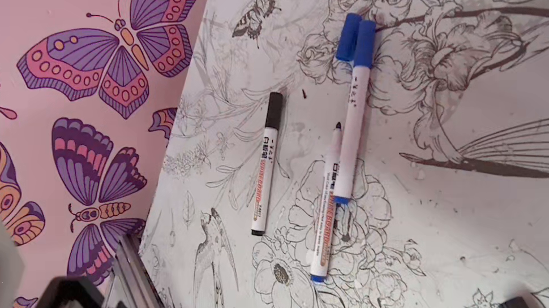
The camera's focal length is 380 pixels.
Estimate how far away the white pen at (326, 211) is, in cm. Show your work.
Physical size ≈ 12.6 cm
Endpoints: (316, 282), (339, 122)
Size in pixels = √((339 − 316)² + (282 − 122)²) = 162 px
Depth = focal length × physical size / size in pixels = 380 × 12.6 / 162 = 29.6 cm
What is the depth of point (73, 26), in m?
0.534
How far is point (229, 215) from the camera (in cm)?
44.8
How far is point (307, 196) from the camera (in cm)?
35.1
